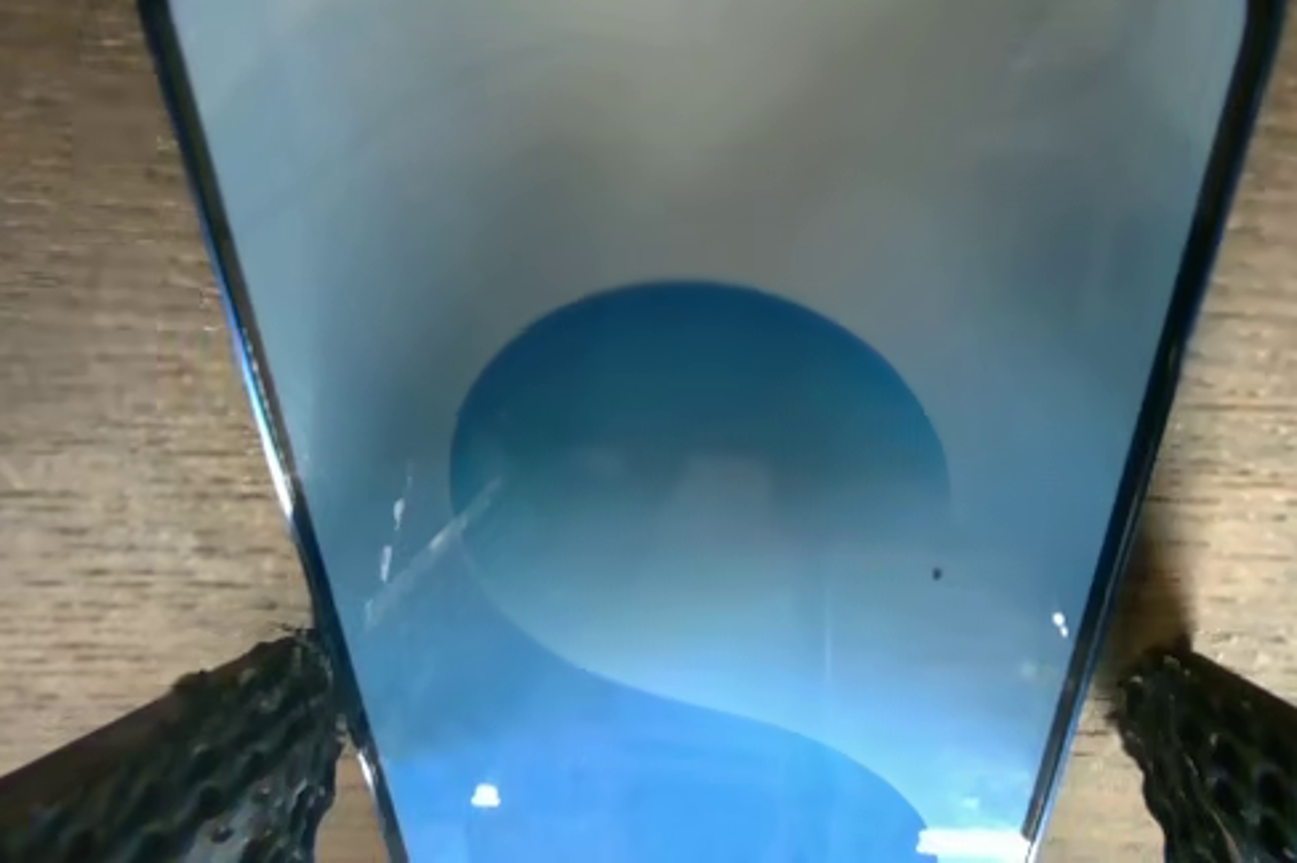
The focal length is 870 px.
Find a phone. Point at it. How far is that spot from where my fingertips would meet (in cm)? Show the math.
Where the fingertips would meet: pixel (746, 691), depth ≈ 9.5 cm
Phone: pixel (715, 195), depth ≈ 6.8 cm
Forward = object depth - fingertip depth = 6.8 - 9.5 = -2.7 cm
Right of the fingertips ≈ -0.2 cm
Down from the fingertips ≈ -4.9 cm
Straight-line distance = √(forward² + right² + down²) = √((-2.7)² + (-0.2)² + (-4.9)²) = 5.6 cm
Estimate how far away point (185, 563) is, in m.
0.093
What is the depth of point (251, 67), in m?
0.065
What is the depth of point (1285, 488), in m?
0.083
